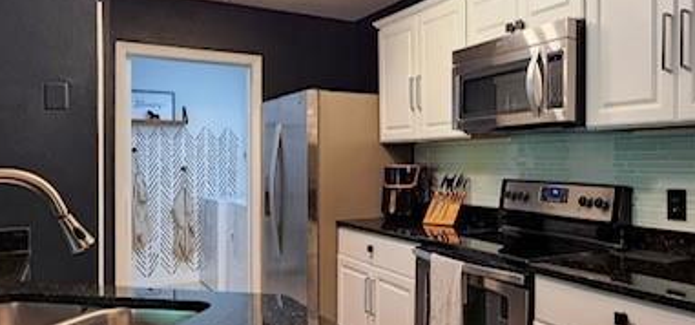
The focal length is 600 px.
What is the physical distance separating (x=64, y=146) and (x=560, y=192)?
2.15 meters

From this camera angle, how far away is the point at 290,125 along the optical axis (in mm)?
3630

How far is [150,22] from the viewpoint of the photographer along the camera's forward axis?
3725 mm

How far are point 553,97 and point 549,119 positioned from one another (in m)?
0.08

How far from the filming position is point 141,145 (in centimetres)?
567

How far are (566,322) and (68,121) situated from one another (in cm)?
203

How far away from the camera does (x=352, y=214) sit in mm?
3543

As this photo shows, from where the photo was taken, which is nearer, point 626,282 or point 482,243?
point 626,282

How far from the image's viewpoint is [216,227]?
5.14 meters

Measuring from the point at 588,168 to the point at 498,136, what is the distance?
534mm

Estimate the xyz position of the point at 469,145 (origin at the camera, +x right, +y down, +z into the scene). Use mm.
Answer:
(677, -92, 3370)

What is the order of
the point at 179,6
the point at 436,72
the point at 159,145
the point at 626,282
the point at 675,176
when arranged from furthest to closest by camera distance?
1. the point at 159,145
2. the point at 179,6
3. the point at 436,72
4. the point at 675,176
5. the point at 626,282

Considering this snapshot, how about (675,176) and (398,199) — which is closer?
(675,176)

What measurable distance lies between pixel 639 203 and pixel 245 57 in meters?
2.59

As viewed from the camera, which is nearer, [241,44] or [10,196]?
[10,196]

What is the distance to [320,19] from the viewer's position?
4330 mm

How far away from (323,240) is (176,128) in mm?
2969

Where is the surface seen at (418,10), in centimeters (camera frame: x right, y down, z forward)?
(37, -80, 325)

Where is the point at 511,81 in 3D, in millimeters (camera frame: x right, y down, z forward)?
(691, -339, 2584)

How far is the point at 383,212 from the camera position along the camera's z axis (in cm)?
357

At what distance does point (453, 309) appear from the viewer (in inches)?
93.5

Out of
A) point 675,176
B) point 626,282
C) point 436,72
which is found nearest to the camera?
point 626,282

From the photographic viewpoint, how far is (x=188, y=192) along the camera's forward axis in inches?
231
